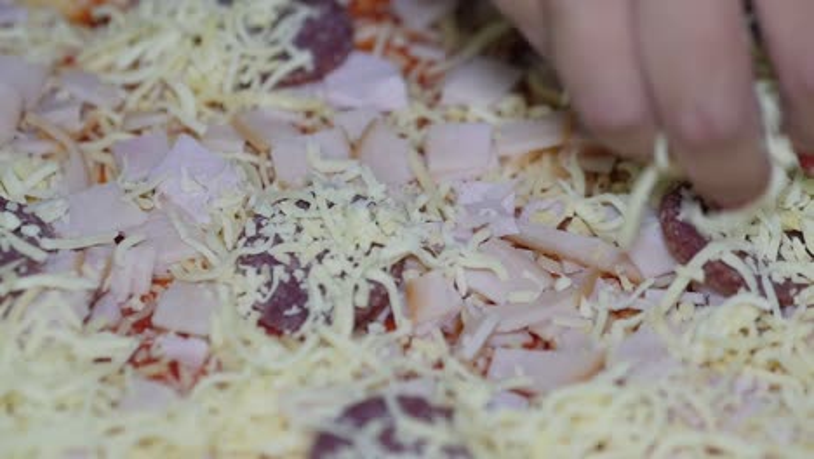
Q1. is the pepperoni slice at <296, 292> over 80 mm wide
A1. No

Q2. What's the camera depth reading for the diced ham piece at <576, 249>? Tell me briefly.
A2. The camera is 467 mm from the diced ham piece at <576, 249>.

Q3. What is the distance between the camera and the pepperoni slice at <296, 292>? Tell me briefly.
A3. Somewhere near 447 mm.

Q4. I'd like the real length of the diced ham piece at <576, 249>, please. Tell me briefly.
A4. Best guess, 31 mm.

